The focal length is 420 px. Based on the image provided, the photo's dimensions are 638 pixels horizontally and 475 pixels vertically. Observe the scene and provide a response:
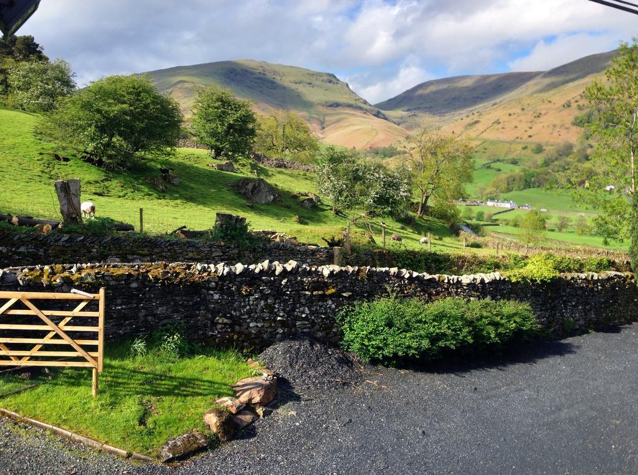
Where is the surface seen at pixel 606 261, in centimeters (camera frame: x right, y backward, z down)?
(1330, -1923, 112)

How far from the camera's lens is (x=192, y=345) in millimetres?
10312

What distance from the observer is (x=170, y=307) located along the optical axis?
1028 centimetres

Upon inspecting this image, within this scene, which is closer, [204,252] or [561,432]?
[561,432]

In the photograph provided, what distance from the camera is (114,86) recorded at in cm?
3300

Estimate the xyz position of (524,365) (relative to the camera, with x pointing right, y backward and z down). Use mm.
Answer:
(5968, -12086, 3713)

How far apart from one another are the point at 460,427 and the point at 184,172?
115ft

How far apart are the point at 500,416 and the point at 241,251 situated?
1092 cm

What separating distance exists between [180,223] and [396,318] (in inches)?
605

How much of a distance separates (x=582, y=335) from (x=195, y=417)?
13.8 meters

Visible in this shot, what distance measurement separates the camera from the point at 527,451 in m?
8.22

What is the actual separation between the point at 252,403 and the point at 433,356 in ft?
17.1

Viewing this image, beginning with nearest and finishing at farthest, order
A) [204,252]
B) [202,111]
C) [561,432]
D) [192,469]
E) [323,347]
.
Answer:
[192,469] → [561,432] → [323,347] → [204,252] → [202,111]

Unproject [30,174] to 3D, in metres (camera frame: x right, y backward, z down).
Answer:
(-18.74, -26.98, -4.08)

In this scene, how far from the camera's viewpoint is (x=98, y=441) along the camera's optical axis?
716 cm

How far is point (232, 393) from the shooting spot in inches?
352

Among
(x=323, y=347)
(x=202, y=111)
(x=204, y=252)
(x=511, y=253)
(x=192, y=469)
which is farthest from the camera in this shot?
(x=202, y=111)

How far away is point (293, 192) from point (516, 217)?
54.3m

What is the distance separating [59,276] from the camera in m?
9.30

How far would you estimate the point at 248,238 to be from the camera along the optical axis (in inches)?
680

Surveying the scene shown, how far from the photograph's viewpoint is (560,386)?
36.0ft

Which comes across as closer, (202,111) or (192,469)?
(192,469)

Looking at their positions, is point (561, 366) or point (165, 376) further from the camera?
point (561, 366)
